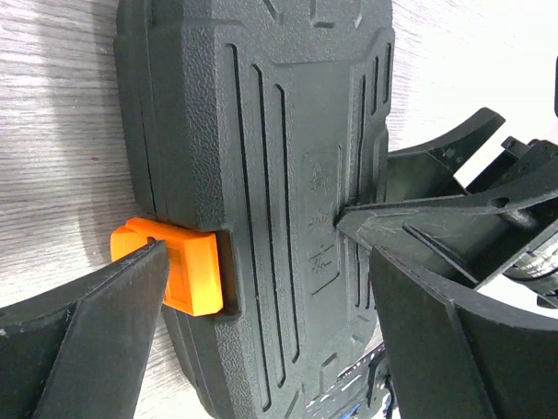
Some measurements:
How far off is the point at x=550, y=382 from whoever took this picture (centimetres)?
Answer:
Roughly 6 centimetres from the viewpoint.
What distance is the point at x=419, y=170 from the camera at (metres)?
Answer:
Estimated at 0.27 metres.
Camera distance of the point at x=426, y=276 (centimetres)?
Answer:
The camera is 11 centimetres from the point at x=426, y=276.
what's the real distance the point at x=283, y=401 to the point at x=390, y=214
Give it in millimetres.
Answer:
That's roughly 116 millimetres.
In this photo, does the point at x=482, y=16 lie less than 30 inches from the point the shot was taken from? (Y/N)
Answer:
Y
